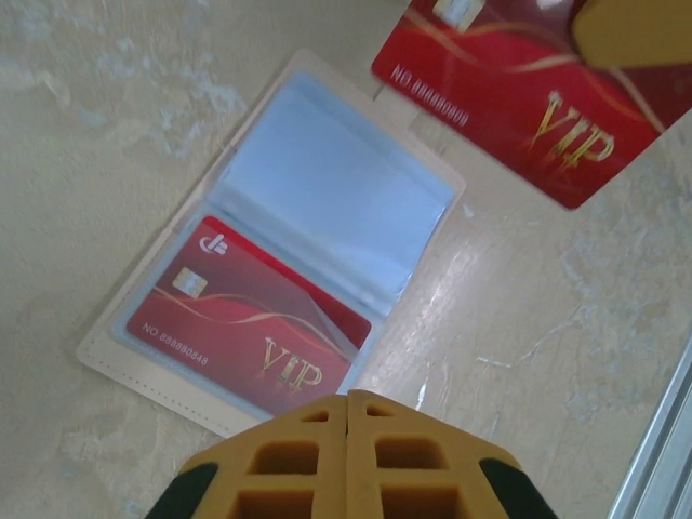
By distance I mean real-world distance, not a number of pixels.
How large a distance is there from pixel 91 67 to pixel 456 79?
0.143 metres

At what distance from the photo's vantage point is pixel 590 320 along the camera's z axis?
246 mm

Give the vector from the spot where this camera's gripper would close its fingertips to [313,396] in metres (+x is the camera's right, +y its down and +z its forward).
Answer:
(-0.013, 0.024, 0.083)

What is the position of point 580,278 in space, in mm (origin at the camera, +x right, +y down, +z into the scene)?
(140, 13, 245)

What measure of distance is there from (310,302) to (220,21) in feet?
0.427

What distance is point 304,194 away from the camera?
18.6 cm

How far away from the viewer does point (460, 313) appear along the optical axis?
0.216 meters

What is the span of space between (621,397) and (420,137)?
7.73 inches

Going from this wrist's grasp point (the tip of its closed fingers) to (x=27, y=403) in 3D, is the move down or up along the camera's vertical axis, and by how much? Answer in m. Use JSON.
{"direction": "down", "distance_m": 0.019}

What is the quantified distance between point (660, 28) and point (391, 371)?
0.517ft

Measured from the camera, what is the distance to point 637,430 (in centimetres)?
25.3

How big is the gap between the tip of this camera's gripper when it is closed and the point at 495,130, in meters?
0.092

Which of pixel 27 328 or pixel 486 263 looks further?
pixel 486 263

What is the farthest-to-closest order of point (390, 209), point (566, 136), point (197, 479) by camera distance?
point (390, 209), point (566, 136), point (197, 479)

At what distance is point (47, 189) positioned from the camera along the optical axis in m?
0.158

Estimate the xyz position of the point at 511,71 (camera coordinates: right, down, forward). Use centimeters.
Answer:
(4.8, -5.2, 11.7)

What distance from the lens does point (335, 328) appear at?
0.183m

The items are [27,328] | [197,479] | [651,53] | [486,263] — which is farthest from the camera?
[486,263]

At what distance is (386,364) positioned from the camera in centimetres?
20.0

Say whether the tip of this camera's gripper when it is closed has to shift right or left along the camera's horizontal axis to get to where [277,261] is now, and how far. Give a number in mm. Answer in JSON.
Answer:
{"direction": "left", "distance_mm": 28}

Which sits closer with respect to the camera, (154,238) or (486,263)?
(154,238)

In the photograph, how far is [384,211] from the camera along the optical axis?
0.651ft

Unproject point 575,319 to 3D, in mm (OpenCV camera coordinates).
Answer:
(135, 36, 242)

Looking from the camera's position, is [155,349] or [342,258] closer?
[155,349]

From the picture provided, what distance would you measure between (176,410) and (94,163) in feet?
0.336

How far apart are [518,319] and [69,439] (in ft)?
0.699

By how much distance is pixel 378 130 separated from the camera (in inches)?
7.97
